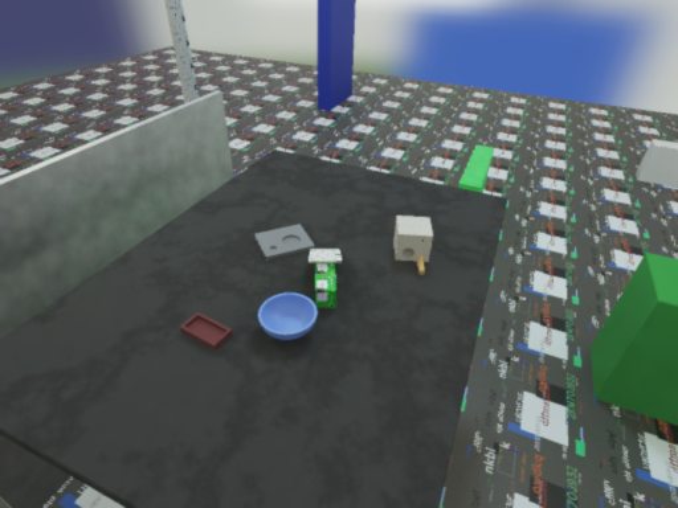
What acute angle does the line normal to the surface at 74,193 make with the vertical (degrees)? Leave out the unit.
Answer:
90
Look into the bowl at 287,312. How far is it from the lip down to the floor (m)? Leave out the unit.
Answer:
0.036
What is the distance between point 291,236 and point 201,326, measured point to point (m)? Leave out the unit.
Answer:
0.332
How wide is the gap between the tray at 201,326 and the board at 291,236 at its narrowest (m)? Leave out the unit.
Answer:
0.211
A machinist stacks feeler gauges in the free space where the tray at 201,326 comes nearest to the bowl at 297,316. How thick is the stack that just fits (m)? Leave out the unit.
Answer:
0.053
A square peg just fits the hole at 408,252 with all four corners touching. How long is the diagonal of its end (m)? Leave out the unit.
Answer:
0.027
